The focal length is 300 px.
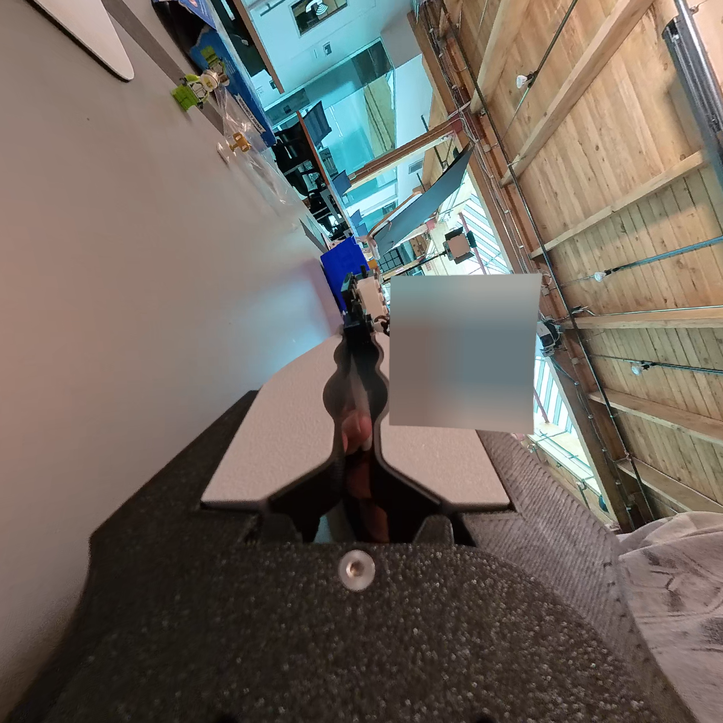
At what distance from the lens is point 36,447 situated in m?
0.09

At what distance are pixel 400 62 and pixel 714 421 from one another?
21.574ft

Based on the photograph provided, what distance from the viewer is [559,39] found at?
3105 mm

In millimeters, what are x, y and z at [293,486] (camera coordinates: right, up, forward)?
(-15, -27, 65)

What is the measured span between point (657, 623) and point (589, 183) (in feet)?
15.36

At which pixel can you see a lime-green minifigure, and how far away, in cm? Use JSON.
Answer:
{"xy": [197, 86], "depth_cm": 28.5}

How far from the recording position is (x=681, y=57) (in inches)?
72.43

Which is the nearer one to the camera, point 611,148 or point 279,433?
point 279,433

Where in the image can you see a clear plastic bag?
(254, 164)

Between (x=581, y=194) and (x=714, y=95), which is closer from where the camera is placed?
(x=714, y=95)

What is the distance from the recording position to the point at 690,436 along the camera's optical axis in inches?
139.30

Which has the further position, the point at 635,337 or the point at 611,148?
the point at 635,337

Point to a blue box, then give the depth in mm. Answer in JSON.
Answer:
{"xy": [230, 74], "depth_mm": 407}

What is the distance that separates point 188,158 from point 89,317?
219 millimetres

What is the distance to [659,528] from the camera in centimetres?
27.5

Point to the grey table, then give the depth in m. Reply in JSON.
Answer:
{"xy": [136, 274], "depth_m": 0.149}

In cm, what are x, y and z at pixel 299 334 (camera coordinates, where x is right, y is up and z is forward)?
(-7.1, 3.0, 34.7)

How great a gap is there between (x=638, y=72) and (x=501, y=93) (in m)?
2.33

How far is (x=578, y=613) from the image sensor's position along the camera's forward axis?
0.05 metres

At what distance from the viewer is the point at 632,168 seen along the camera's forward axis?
9.603 ft

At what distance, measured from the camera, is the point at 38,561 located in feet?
0.25
